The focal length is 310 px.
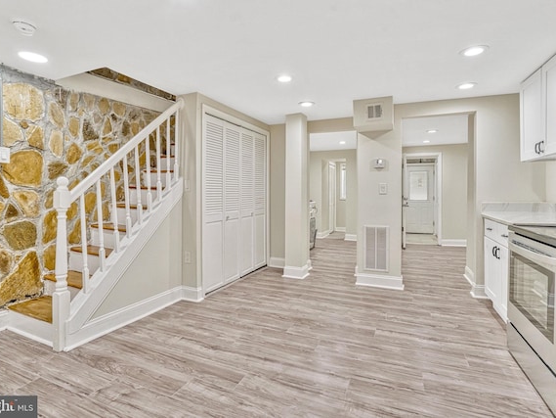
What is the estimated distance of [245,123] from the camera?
14.2 ft

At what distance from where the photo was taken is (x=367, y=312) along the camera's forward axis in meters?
3.07

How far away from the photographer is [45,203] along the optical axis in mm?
3027

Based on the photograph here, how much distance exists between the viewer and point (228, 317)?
2970mm

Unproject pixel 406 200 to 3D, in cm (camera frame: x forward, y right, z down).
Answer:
(793, 329, -22)

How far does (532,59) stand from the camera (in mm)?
2540

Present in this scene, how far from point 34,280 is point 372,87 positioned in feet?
12.7

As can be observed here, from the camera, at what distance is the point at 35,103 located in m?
2.92

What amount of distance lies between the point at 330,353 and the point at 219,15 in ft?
7.93

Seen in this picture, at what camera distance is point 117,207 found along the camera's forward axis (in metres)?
3.48

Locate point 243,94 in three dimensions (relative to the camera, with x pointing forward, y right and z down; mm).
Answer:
(3506, -384, -1290)

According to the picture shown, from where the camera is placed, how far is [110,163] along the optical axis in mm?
2705

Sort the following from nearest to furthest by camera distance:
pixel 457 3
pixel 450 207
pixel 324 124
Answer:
1. pixel 457 3
2. pixel 324 124
3. pixel 450 207

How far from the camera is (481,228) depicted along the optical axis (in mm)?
3478

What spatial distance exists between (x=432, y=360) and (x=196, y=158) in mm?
2852

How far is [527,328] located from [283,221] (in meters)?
3.40

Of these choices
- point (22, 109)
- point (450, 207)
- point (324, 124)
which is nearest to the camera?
point (22, 109)

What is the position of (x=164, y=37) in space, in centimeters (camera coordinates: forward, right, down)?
(223, -81, -122)

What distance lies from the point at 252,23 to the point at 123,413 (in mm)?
2425

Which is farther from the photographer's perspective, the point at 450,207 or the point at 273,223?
the point at 450,207

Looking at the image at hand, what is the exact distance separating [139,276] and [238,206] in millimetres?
1607

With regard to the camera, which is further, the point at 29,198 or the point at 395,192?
the point at 395,192
